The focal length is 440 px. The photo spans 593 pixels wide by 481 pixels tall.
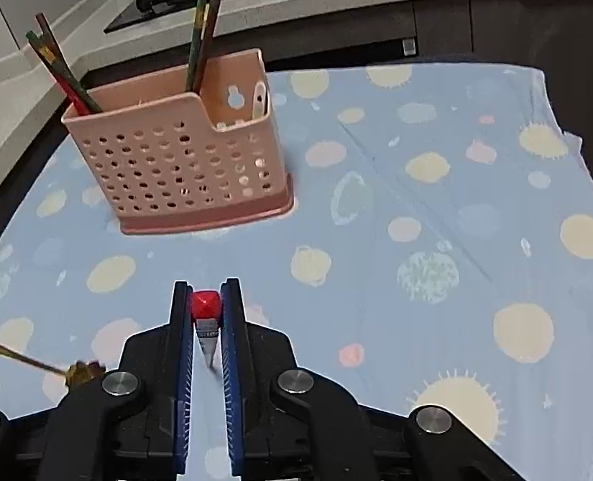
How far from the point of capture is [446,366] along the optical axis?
295mm

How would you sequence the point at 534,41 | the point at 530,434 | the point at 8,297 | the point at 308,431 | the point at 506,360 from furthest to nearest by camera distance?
the point at 534,41, the point at 8,297, the point at 506,360, the point at 530,434, the point at 308,431

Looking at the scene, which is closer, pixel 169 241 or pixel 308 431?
pixel 308 431

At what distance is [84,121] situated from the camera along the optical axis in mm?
345

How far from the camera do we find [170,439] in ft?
0.223

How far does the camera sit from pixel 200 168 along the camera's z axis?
0.386m

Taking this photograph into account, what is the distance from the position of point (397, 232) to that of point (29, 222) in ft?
1.418

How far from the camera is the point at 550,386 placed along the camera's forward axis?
26.4cm

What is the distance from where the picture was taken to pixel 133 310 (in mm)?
374

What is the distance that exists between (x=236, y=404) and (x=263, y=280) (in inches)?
11.79

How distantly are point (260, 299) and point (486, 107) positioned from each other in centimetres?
35.4

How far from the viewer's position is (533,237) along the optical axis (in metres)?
0.352

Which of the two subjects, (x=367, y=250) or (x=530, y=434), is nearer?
(x=530, y=434)

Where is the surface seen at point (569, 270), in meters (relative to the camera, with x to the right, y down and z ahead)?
(0.230, 0.031, 0.322)

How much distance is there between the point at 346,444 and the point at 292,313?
0.931ft

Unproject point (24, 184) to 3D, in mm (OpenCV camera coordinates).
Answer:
(-420, -81, 597)

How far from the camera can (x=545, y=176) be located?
396 mm

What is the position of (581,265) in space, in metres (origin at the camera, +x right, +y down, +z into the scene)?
(0.244, 0.028, 0.321)

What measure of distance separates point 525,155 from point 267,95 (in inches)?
10.86

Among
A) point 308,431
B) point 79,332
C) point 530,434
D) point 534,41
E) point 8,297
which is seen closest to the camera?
point 308,431

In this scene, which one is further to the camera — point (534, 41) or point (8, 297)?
point (534, 41)

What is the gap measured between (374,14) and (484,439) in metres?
0.740

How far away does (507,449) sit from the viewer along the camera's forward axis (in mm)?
243
